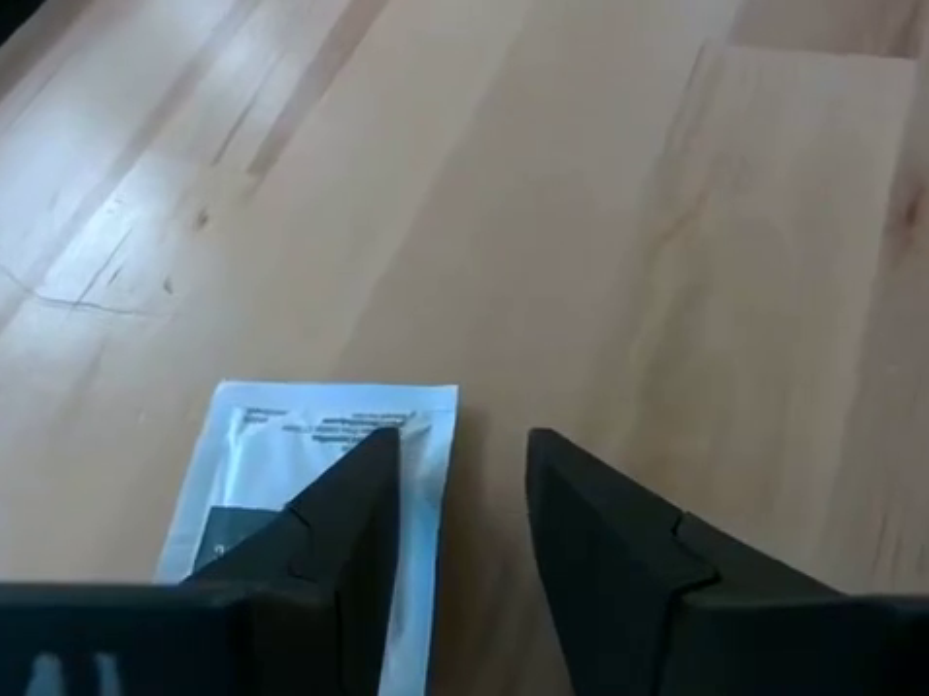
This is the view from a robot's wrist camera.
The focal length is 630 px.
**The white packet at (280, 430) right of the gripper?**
No

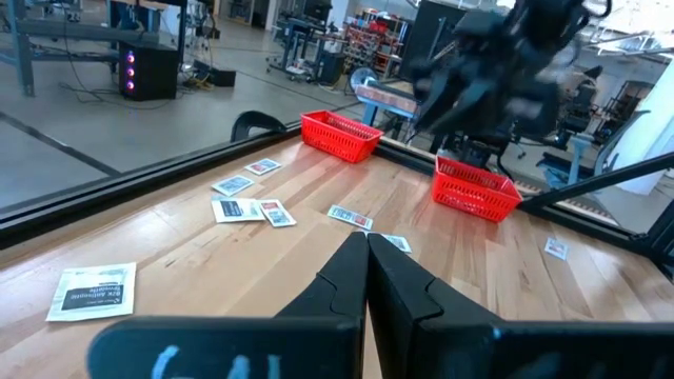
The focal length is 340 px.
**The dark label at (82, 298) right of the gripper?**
No

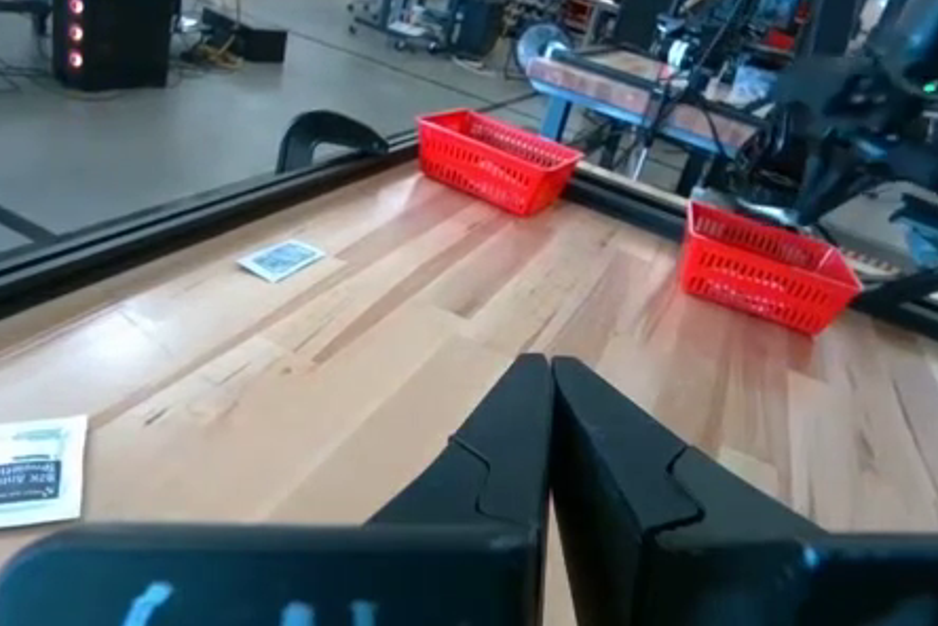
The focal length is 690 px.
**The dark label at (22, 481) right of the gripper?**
No

